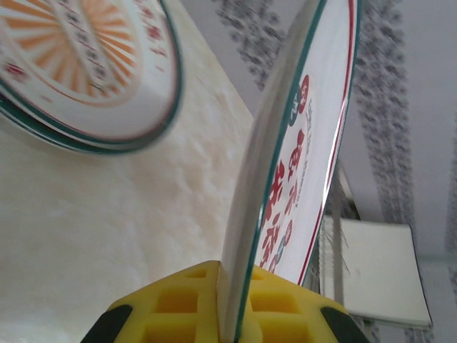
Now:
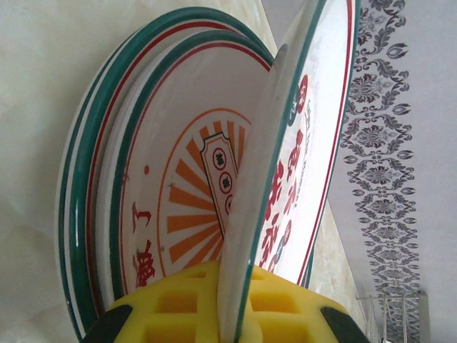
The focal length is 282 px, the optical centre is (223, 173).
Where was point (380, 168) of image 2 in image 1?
[260, 38]
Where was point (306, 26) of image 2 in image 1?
moved
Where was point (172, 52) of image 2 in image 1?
out of view
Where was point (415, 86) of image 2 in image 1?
out of view
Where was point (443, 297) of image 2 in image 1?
[352, 160]
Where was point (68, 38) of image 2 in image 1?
out of view
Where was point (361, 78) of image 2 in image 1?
out of view
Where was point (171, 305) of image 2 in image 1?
on the gripper
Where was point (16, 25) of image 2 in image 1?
out of view
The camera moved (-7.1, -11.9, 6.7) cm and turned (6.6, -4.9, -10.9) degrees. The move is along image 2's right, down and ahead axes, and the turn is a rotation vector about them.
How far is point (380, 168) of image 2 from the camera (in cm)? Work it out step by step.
In image 1: (260, 38)
Lens distortion: small
With the camera's turn undone = (260, 38) rotated by (-6.6, 4.9, 10.9) degrees = (304, 85)
Shift in y = 85 − 168 = -83 px
Pixels from centre = 85 − 173 = -88 px
Depth = (focal length × move down − pixels from centre × move ahead) ÷ shift = (282 × (-11.9) − (-88) × 6.7) ÷ (-83) = (-3355.8 − (-589.6)) ÷ (-83) = -2766.2 ÷ (-83) = 33.3 cm
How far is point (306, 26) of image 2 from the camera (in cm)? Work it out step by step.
In image 1: it moved, so can't triangulate
Estimated depth ≈ 6.7 cm
